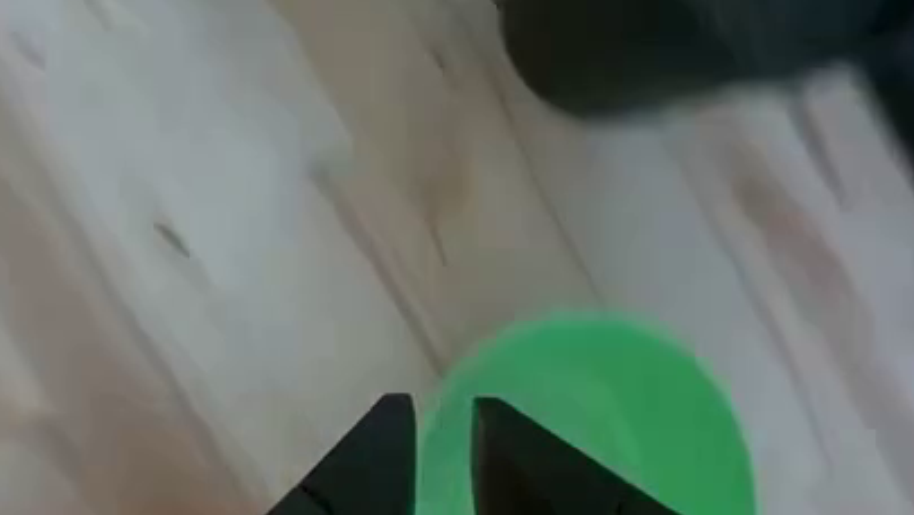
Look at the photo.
The lateral offset of the green bowl at (655, 421) from the gripper fingertips is 8.5cm to the right.
The green bowl at (655, 421) lies ahead of the gripper tips, along the gripper axis, by 12.5cm.
